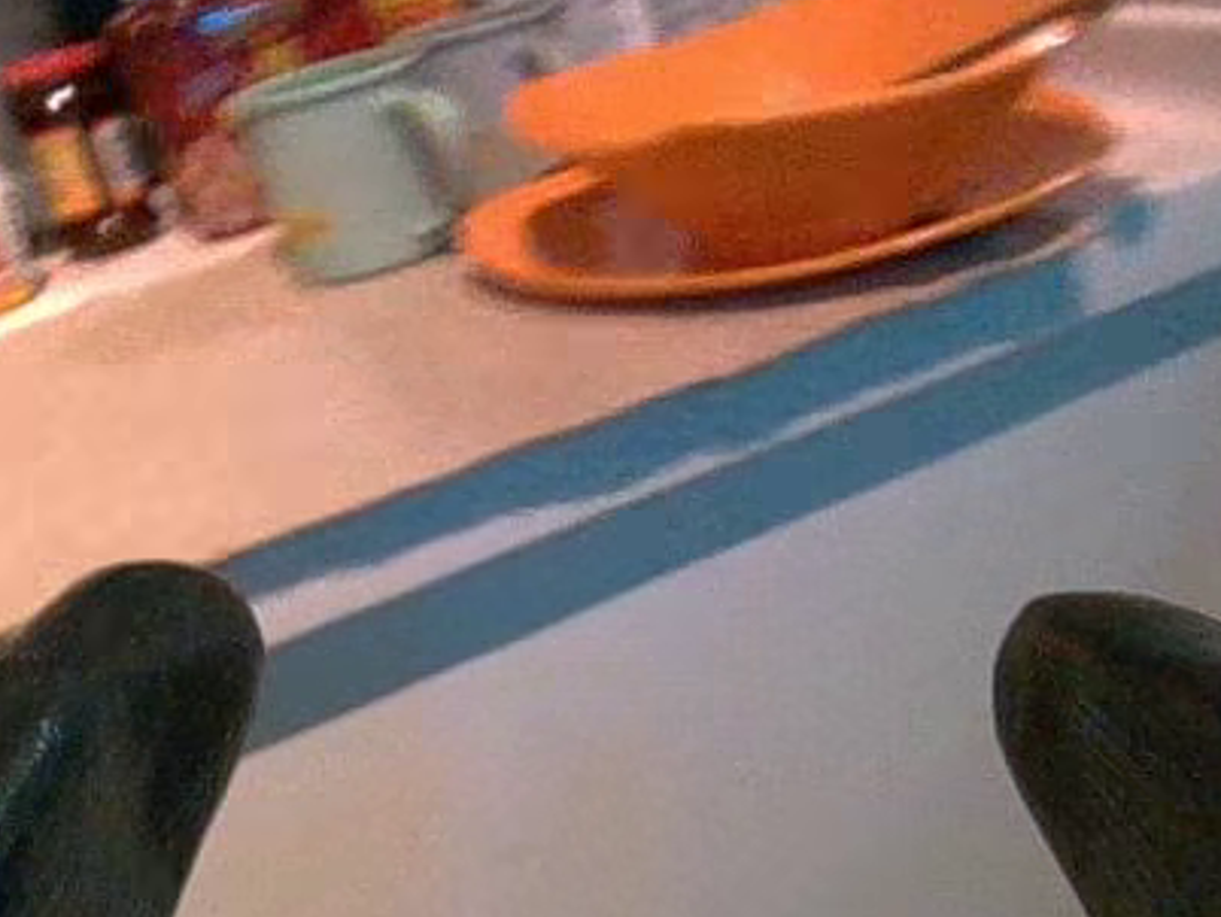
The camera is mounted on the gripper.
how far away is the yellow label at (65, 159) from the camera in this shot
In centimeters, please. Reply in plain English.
Relative to the camera, the yellow label at (65, 159) sits at a depth of 64.7cm.
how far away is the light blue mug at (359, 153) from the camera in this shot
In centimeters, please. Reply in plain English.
Relative to the camera, the light blue mug at (359, 153) sits at a depth of 48.2cm.
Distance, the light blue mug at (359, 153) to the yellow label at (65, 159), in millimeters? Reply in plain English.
The segment joining the light blue mug at (359, 153) and the yellow label at (65, 159) has a length of 248mm.
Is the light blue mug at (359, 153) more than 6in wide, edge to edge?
no
